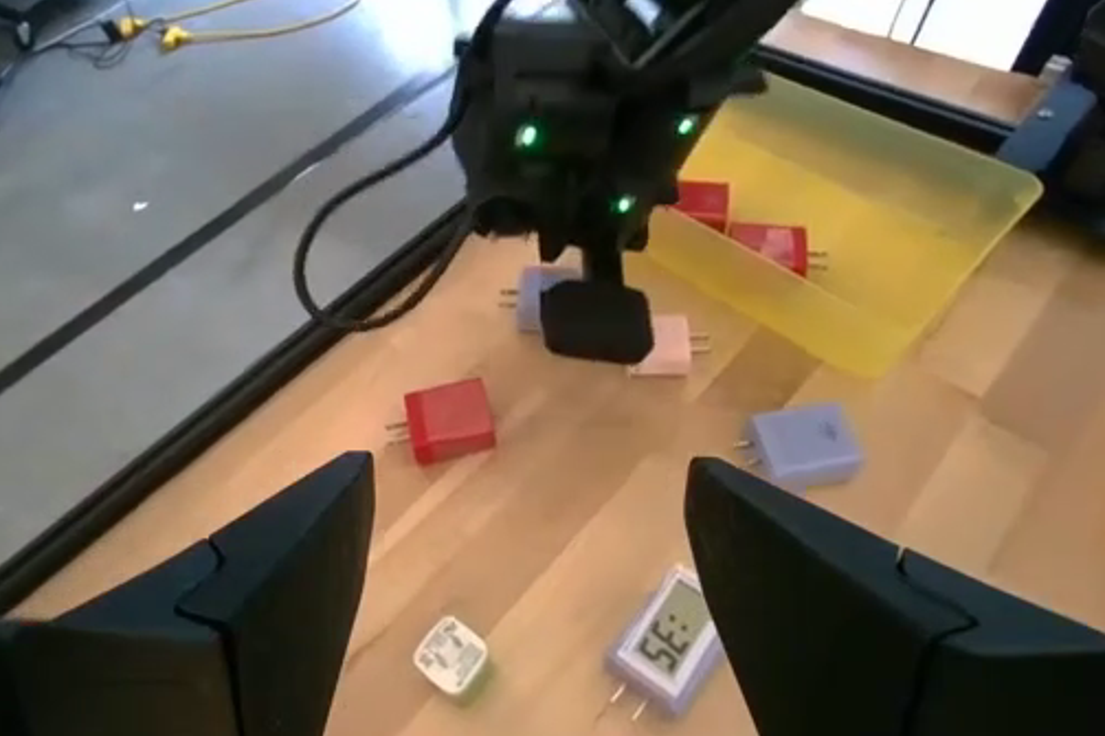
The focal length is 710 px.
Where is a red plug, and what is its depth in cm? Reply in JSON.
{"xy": [447, 409], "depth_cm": 47.8}
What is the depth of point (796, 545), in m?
0.076
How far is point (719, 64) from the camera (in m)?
0.327
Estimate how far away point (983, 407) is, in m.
0.460
